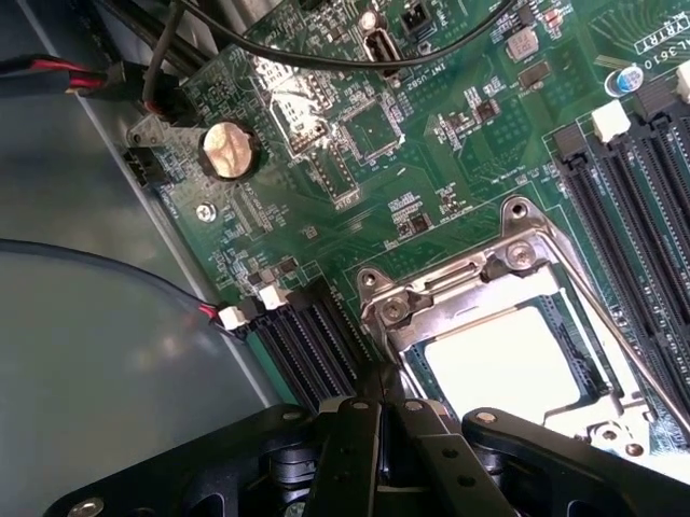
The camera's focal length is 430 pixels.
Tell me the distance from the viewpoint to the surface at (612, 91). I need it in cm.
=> ~12.1cm
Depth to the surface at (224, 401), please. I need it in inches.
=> ~6.4in
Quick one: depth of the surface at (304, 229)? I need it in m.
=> ~0.162m
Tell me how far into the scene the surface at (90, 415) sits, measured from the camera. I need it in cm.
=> ~11.8cm
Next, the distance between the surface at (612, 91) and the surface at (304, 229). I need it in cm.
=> ~10.8cm
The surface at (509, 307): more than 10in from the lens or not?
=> No
